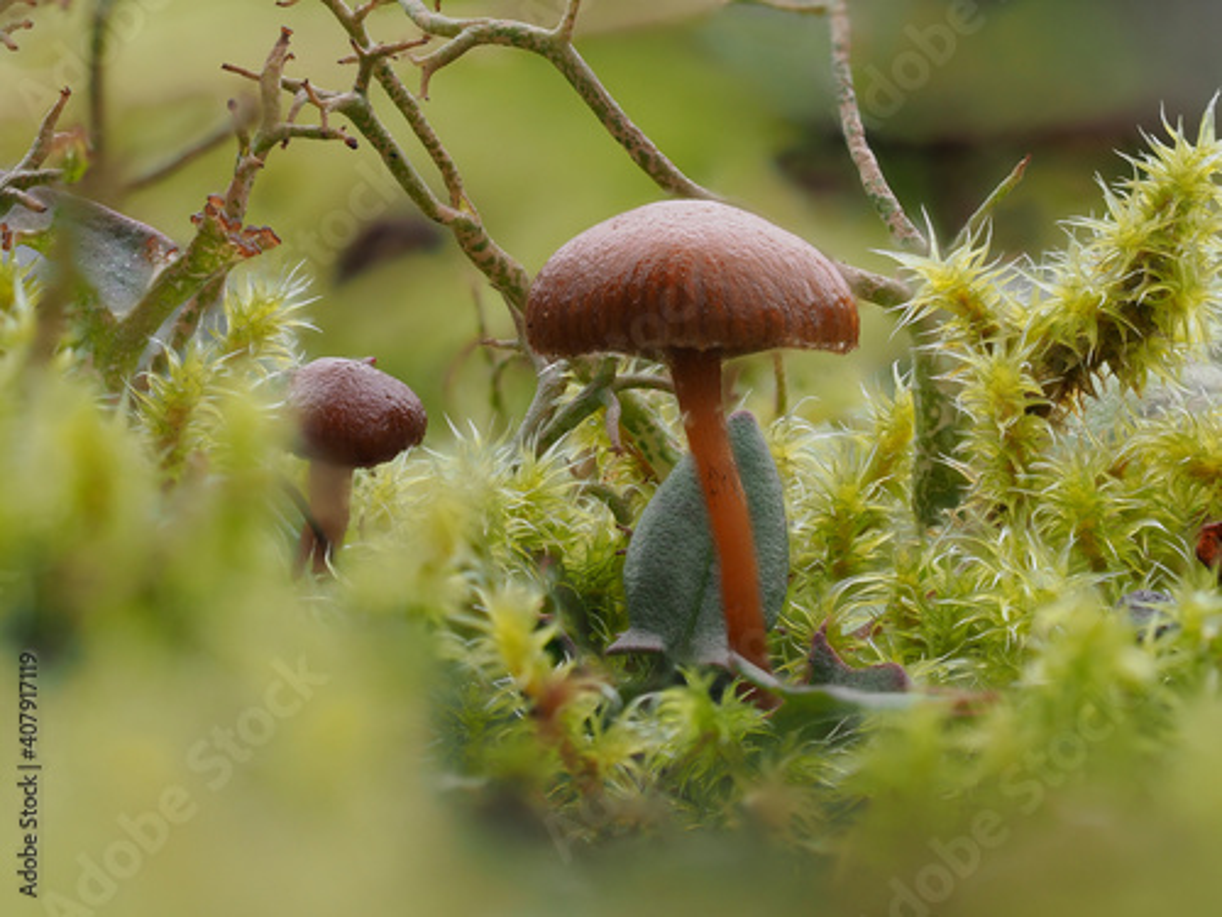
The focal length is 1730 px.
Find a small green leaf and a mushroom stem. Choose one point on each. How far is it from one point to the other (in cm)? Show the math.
Small green leaf: at (692, 558), depth ~ 11.5 cm
Mushroom stem: at (722, 500), depth ~ 11.5 cm
Gap across the image ~ 0.4 cm
Depth gap = 11.5 - 11.5 = 0.0 cm
Straight-line distance = sqrt(gap across the image**2 + depth gap**2) = sqrt(0.4**2 + 0.0**2) = 0.4 cm
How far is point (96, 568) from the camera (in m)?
0.083
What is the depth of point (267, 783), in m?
0.079
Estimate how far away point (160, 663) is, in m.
0.082
